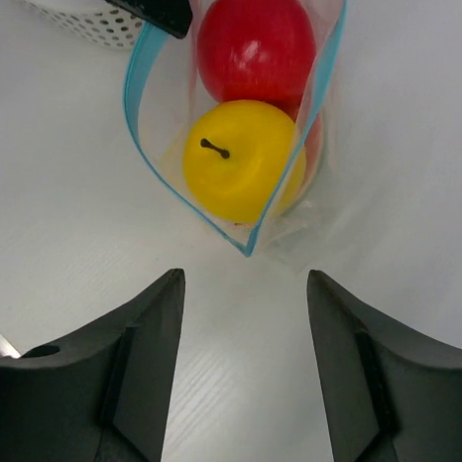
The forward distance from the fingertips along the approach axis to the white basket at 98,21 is 0.227 meters.
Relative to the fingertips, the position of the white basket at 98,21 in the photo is higher.
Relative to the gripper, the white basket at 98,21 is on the left.
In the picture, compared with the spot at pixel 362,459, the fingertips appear higher.
